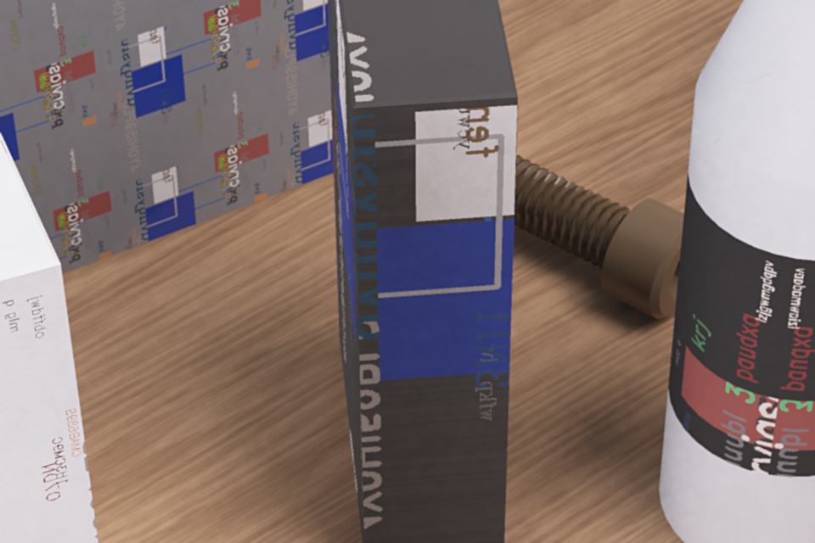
| camera depth of the bolt @ (605, 236) | 74 centimeters |
| more distant: pixel (25, 378) or pixel (772, 99) | pixel (772, 99) |
| real distance the bolt @ (605, 236) to pixel (319, 2) | 11 centimeters |
| pixel (319, 2) depth | 75 centimeters |
| pixel (459, 241) z distance from camera | 60 centimeters |
| pixel (787, 16) distance from viewpoint | 57 centimeters |
